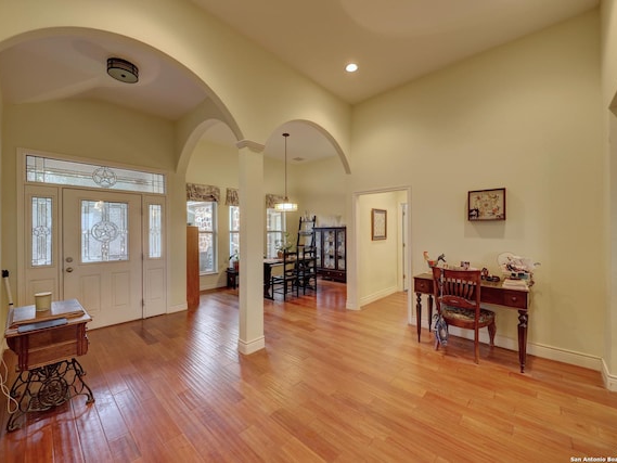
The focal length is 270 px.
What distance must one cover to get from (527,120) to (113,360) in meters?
5.20

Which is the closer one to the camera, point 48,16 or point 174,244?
point 48,16

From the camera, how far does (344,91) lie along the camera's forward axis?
163 inches

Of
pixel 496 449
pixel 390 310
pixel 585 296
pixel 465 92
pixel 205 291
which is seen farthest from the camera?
pixel 205 291

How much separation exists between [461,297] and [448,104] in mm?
2476

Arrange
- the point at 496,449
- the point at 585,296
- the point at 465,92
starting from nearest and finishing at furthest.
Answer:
the point at 496,449, the point at 585,296, the point at 465,92

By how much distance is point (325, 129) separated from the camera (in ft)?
13.2

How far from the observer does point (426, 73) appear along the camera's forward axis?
3655 mm

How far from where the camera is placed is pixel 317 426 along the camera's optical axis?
74.3 inches

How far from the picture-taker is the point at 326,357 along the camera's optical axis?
292cm

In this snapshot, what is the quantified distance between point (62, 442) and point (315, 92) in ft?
14.1

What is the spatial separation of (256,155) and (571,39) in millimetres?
3445

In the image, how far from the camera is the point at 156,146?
14.9 feet

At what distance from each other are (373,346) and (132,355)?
273cm

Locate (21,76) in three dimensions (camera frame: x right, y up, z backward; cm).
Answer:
(-309, 167, -302)

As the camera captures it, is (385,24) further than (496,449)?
Yes

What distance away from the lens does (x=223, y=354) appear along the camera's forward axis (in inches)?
120

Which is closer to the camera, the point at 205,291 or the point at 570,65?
the point at 570,65

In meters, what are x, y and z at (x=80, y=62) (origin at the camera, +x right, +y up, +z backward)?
(-2.43, 1.80, -2.97)

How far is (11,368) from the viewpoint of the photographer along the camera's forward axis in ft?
9.33

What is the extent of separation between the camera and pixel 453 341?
327 cm

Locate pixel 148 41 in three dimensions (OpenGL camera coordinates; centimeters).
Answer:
(-130, 154, -224)

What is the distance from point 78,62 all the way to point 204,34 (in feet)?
4.85
